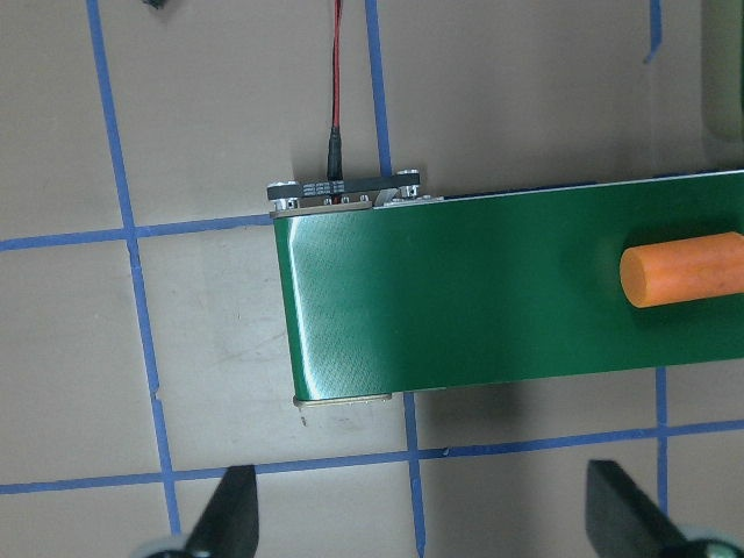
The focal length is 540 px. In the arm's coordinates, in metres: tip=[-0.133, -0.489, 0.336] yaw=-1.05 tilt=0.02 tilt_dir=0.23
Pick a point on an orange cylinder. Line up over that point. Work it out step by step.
Orange cylinder: at (703, 266)
Spot straight below the gripper: (392, 320)
Error right in the picture ≈ 0.226 m
Error up in the picture ≈ 0.041 m
Picture right, in the arm's axes = (cos(yaw), sin(yaw)) = (cos(-1.05), sin(-1.05)) = (0.498, -0.867)
Picture up, in the arm's axes = (-sin(yaw), cos(yaw)) = (0.867, 0.498)
Move = error right × picture right + error up × picture up = 0.226 × (0.498, -0.867) + 0.041 × (0.867, 0.498) = (0.148, -0.176) m
Goal = tip + move = (-0.133, -0.489) + (0.148, -0.176) = (0.015, -0.665) m
Distance to move = √(0.148² + (-0.176)²) = 0.230 m
Lined up already (within 0.02 m)? 0.230 ≥ 0.02, so no
